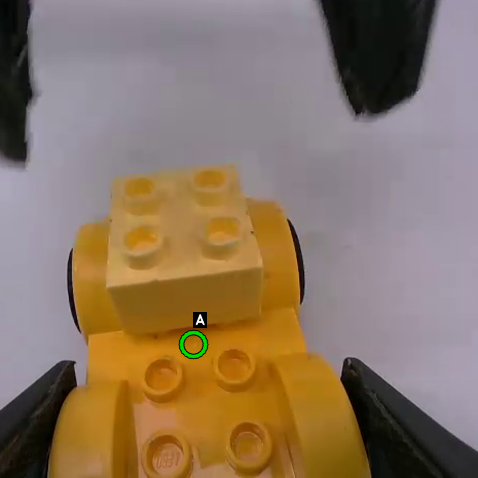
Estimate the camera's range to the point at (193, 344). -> 93 mm
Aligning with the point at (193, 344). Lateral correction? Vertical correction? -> 4 mm left / 9 mm up
